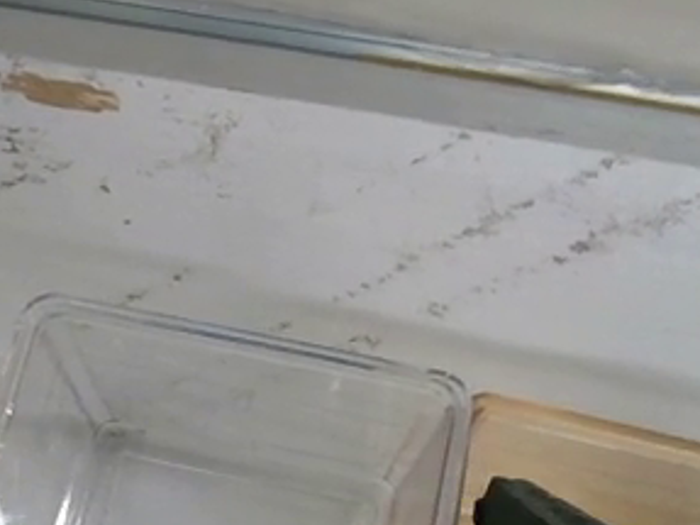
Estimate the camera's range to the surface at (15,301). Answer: 0.232 m
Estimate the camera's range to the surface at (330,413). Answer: 0.178 m
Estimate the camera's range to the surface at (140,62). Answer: 0.278 m
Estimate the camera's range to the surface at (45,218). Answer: 0.242 m
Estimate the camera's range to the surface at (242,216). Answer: 0.252 m
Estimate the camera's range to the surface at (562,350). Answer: 0.251 m
